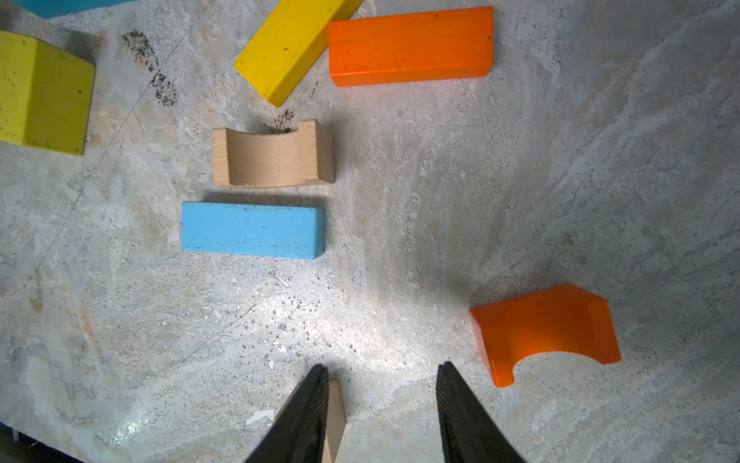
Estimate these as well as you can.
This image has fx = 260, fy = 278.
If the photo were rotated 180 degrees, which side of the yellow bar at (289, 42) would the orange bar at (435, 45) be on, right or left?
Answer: left
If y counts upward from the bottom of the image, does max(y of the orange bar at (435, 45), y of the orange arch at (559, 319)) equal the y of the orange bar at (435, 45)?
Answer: yes
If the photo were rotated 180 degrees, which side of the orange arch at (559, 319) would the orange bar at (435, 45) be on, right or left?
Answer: right
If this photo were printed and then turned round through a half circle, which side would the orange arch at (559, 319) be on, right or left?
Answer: left
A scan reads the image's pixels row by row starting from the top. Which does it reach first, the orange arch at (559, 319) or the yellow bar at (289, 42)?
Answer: the yellow bar
